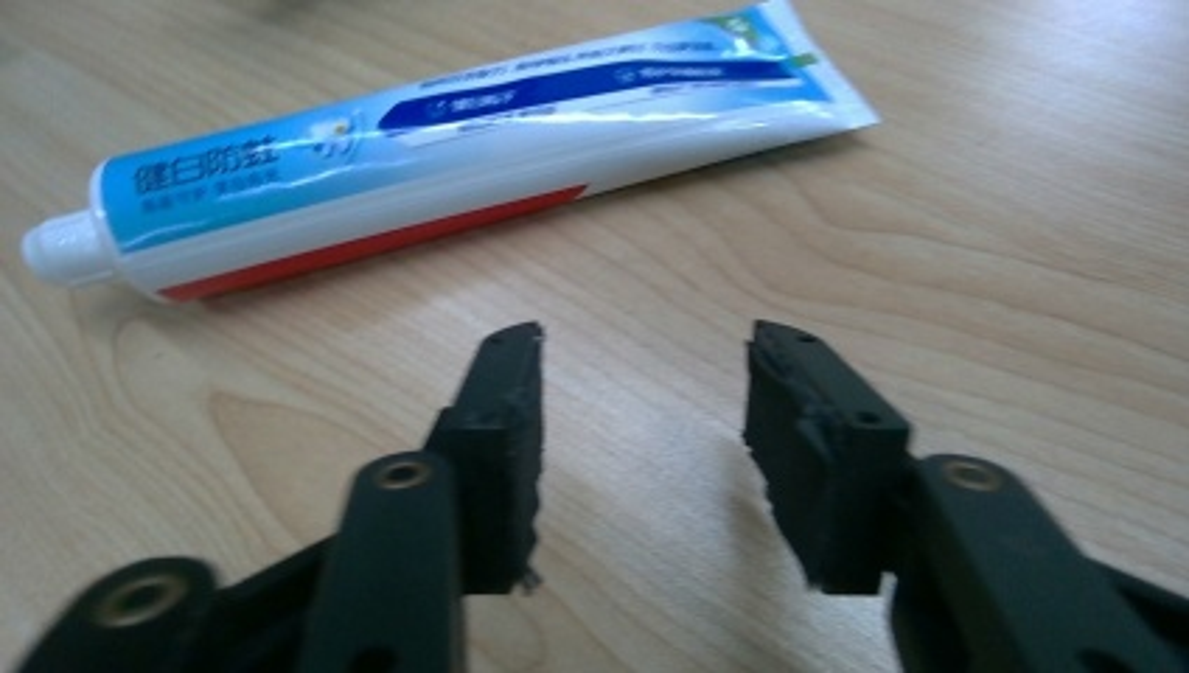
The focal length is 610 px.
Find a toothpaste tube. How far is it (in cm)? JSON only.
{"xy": [234, 208], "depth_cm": 14.1}
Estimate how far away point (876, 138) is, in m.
0.165
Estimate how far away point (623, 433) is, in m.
0.134
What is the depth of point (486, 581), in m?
0.076
